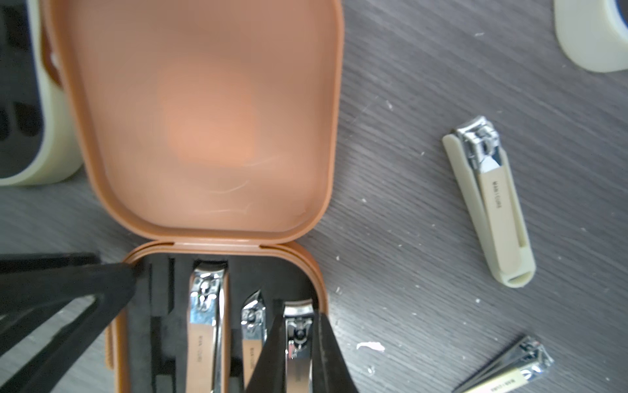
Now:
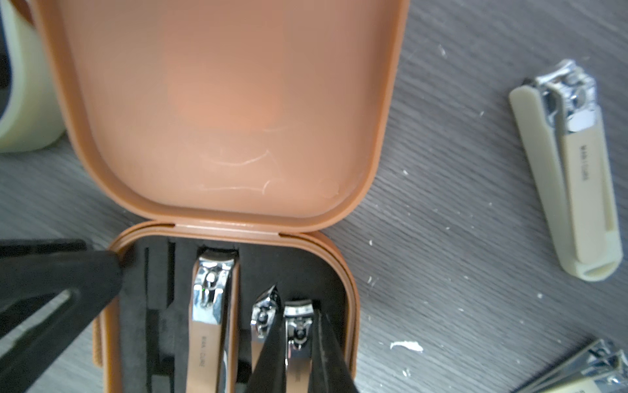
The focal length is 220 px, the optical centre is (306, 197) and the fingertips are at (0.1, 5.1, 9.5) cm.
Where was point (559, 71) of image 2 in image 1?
[473, 125]
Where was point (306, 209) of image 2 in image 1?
[280, 224]
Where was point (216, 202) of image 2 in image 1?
[207, 222]
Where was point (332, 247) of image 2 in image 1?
[305, 255]
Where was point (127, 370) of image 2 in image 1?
[134, 371]
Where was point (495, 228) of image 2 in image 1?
[438, 245]
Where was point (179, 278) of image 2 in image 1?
[178, 288]
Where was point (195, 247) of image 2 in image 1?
[191, 261]
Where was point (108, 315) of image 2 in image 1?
[118, 323]
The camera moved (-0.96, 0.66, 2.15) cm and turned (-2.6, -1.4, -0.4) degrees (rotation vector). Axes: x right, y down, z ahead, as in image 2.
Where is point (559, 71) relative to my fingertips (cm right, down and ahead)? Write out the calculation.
Match in image 1: (473, 125)
Lens distortion: small
Corrected for the turn = (473, 125) rotated by (2.6, 1.4, 0.4) degrees = (485, 113)
Disparity in x = 485 - 559 = -74 px
Pixels from centre = 485 - 306 = 179 px
Depth = (focal length · move right - pixels from centre · move ahead) / disparity = (220 · (-0.96) - 179 · 2.15) / (-74) = (-211.2 - 384.85) / (-74) = -596.05 / (-74) = 8.1 cm
Right of the camera ≈ 9.4 cm
Down from the camera ≈ -4.3 cm
From the fingertips = (right, down, depth) - fingertips = (9.4, -4.3, 8.1) - (0.1, 5.1, 9.5) = (9.3, -9.4, -1.4) cm
If I closed now, would that point be between the fingertips? no
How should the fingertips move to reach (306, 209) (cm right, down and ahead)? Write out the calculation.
Match in image 1: (280, 224)
Lens distortion: small
Corrected for the turn = (280, 224) rotated by (2.6, 1.4, 0.4) degrees = (285, 214)
Disparity in x = 285 - 306 = -21 px
Pixels from centre = 285 - 306 = -21 px
Depth = (focal length · move right - pixels from centre · move ahead) / disparity = (220 · (-0.96) - (-21) · 2.15) / (-21) = (-211.2 - (-45.15)) / (-21) = -166.05 / (-21) = 7.9 cm
Right of the camera = (x - centre x) · depth / focal length = (306 - 306) · 7.9 / 220 = 0.0 cm
Down from the camera = (y - centre y) · depth / focal length = (209 - 197) · 7.9 / 220 = 0.4 cm
From the fingertips = (right, down, depth) - fingertips = (0.0, 0.4, 7.9) - (0.1, 5.1, 9.5) = (-0.1, -4.7, -1.6) cm
If I closed now, would that point be between the fingertips? no
